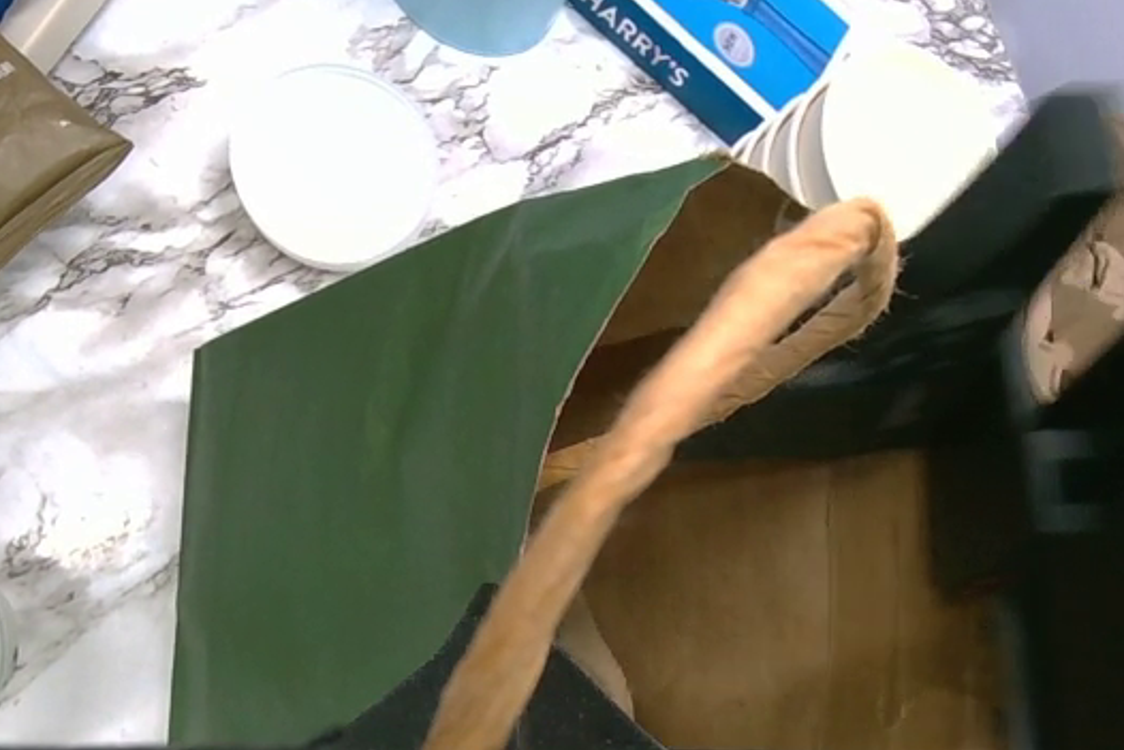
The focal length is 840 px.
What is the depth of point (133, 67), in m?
0.38
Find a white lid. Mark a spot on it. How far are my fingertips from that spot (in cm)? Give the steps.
Where the fingertips would meet: pixel (512, 605), depth ≈ 14.9 cm
White lid: pixel (332, 148), depth ≈ 39.0 cm
Forward = object depth - fingertip depth = 39.0 - 14.9 = 24.1 cm
Right of the fingertips ≈ -9.5 cm
Down from the fingertips ≈ -18.3 cm
Straight-line distance = √(forward² + right² + down²) = √(24.1² + (-9.5)² + (-18.3)²) = 31.7 cm
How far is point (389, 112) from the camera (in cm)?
39.8
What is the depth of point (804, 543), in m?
0.24
